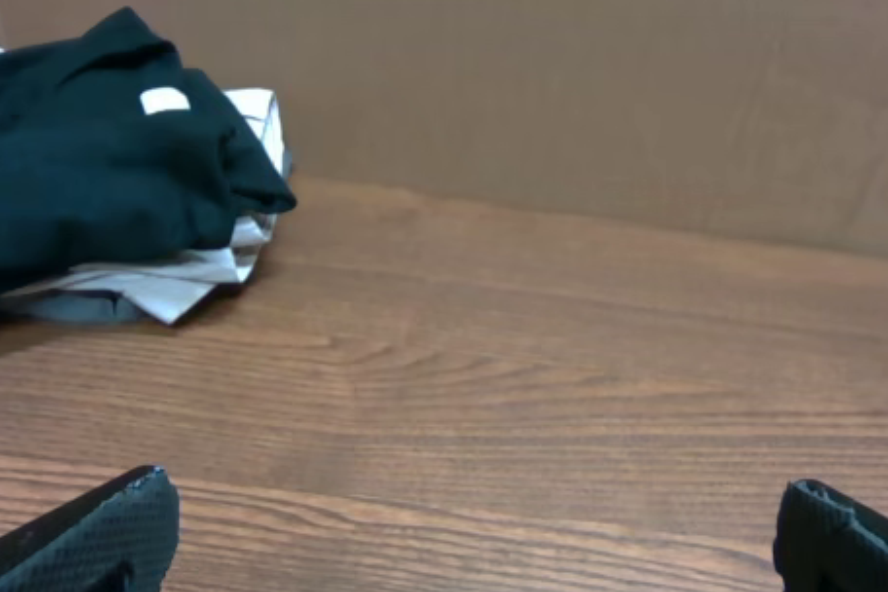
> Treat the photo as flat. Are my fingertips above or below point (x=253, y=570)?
above
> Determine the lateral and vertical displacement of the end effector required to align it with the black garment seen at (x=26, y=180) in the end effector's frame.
left by 237 mm, down by 24 mm
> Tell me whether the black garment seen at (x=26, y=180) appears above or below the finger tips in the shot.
above
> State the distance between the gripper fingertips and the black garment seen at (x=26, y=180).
341 mm
